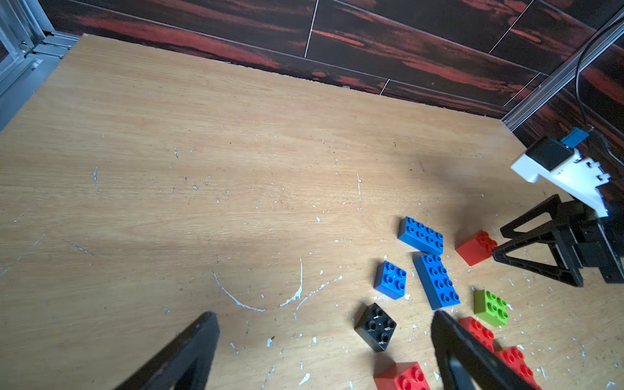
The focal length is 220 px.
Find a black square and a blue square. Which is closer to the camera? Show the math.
Black square: pixel (375, 327), depth ≈ 22.7 cm
Blue square: pixel (391, 278), depth ≈ 26.4 cm
Depths: 22.7 < 26.4
Closer: black square
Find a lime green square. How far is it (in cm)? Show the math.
Position in the image: (490, 305)
Endpoints: (474, 308), (506, 307)
Span in the image = √((506 − 474)² + (308 − 307)²) = 32 px
Actual span ≈ 4.2 cm
Distance = focal length × actual span / span in the image = 220 × 4.2 / 32 = 28.9 cm
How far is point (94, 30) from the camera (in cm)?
40.0
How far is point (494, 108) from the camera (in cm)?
69.6
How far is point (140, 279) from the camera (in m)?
0.209
